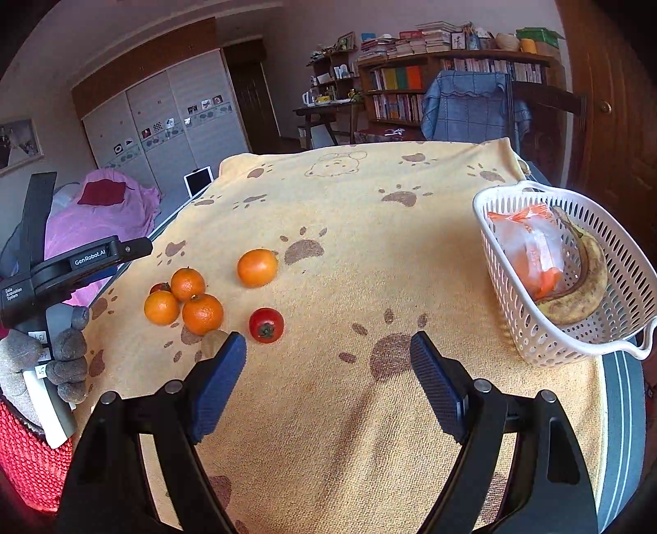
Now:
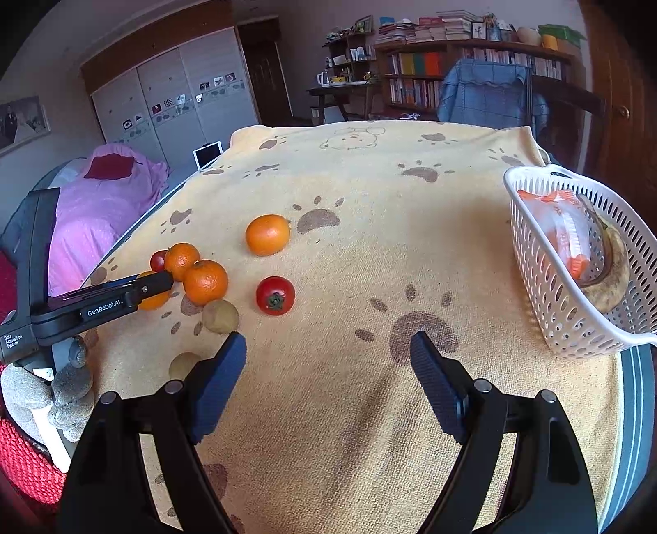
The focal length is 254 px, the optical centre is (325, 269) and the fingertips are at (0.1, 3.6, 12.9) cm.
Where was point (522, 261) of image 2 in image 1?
[493, 280]
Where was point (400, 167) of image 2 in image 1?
[380, 193]
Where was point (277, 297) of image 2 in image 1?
[267, 327]
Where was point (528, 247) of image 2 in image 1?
[495, 268]
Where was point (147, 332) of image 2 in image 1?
[150, 359]
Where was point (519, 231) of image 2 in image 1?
[488, 252]
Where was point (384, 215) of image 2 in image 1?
[365, 243]
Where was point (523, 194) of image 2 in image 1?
[493, 215]
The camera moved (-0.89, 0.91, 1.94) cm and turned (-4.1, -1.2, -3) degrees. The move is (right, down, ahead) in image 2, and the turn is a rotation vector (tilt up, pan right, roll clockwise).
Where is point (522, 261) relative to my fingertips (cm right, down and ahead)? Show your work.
In image 1: (493, 280)
Lens distortion: too large to triangulate
Depth by eye ≈ 13.8 cm
Right of the camera ≈ 13.8 cm
Down from the camera ≈ -0.5 cm
From the fingertips = (right, down, depth) - fingertips = (13.8, -0.5, 13.8) - (0.1, 3.6, 12.9) = (13.7, -4.1, 0.9) cm
Between the fingers? no
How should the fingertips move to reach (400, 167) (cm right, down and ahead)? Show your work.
In image 1: (380, 193)
Lens distortion: small
Corrected for the turn = (380, 193) rotated by (4.1, 1.2, 3) degrees = (392, 176)
Disparity in y = 176 - 167 = 9 px, too small to triangulate
Depth by eye ≈ 30.0 cm
Right of the camera ≈ 9.7 cm
Down from the camera ≈ -13.2 cm
From the fingertips = (right, down, depth) - fingertips = (9.7, -13.2, 30.0) - (0.1, 3.6, 12.9) = (9.6, -16.8, 17.1) cm
Between the fingers? no
